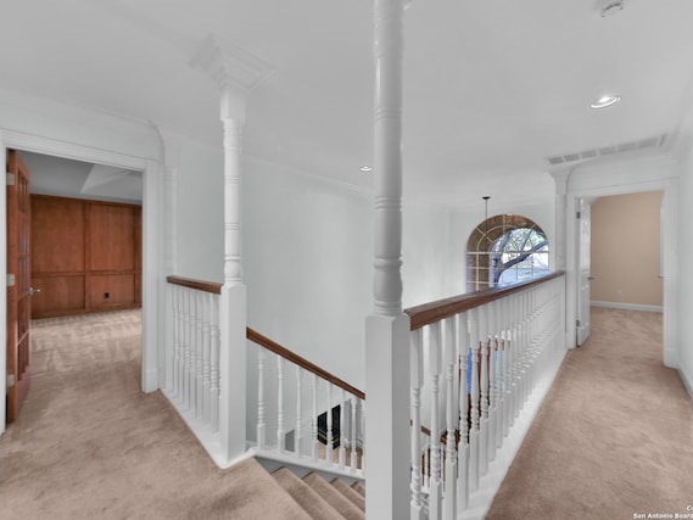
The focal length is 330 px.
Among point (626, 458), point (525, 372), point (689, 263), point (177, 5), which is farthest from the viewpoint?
point (689, 263)

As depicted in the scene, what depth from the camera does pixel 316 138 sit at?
9.99 ft

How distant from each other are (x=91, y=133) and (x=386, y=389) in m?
2.91

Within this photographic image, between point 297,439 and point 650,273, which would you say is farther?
point 650,273

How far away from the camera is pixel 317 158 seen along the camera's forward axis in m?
3.70

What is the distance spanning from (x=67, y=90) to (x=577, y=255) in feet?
16.4

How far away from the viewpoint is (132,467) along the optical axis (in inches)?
71.9

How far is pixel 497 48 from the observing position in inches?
67.1

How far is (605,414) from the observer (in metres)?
2.31

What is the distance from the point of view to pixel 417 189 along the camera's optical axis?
5258mm

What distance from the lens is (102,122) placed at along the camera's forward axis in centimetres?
254

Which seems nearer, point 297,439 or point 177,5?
point 177,5

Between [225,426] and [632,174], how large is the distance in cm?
452

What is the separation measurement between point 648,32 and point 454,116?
115cm

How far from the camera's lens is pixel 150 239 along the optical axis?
109 inches

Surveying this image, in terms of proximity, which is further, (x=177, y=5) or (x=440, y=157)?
(x=440, y=157)

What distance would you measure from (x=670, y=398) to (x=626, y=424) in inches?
29.2

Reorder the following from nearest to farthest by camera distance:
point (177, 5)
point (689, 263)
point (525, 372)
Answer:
point (177, 5)
point (525, 372)
point (689, 263)

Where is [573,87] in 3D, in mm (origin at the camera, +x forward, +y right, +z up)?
(2086, 1458, 1114)

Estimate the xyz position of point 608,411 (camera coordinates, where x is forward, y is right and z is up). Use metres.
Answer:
(2.36, 1.91, -1.10)

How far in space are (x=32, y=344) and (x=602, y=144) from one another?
6907 millimetres

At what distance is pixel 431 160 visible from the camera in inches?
147

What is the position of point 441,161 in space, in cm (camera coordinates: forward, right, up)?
(378, 111, 115)
